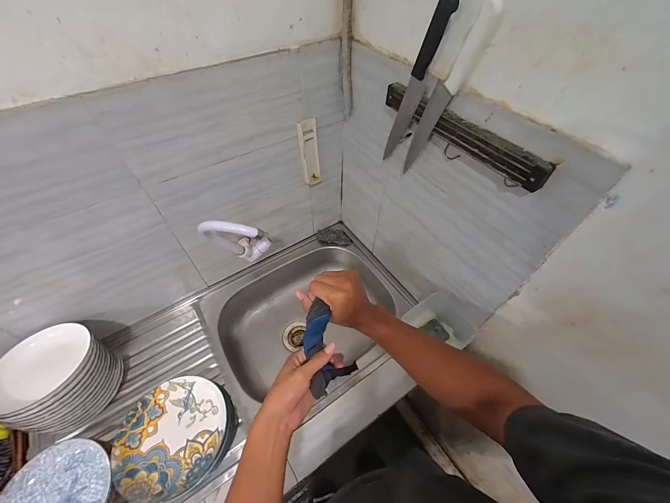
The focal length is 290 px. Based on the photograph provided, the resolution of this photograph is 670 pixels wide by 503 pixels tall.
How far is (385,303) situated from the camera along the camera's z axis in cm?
93.5

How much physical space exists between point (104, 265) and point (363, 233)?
0.73 m

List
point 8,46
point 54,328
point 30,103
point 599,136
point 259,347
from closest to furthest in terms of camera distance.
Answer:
point 599,136
point 8,46
point 30,103
point 54,328
point 259,347

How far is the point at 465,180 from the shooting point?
0.54 m

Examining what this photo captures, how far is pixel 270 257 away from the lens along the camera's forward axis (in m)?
1.00

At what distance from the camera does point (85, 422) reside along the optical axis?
656mm

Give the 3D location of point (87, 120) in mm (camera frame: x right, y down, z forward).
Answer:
(-413, -219, 477)

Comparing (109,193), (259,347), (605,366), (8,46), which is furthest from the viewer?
(259,347)

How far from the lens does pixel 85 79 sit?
453mm

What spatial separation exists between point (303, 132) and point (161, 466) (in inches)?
31.07

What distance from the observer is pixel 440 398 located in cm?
44.1

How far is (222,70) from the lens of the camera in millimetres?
539

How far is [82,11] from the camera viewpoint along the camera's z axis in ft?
1.33

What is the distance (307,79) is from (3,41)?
0.47m

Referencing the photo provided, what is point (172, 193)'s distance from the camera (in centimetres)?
65.8

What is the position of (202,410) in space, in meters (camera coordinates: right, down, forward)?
(-0.299, 0.359, 0.644)

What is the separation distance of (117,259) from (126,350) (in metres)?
0.26

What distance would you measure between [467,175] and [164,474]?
0.82m

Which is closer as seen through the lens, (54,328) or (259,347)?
(54,328)

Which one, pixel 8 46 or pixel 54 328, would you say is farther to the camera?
pixel 54 328

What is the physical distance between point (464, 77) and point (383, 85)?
0.656 ft

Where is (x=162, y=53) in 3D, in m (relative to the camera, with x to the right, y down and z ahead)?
(-0.290, -0.331, 0.479)

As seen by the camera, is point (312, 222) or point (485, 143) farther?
point (312, 222)
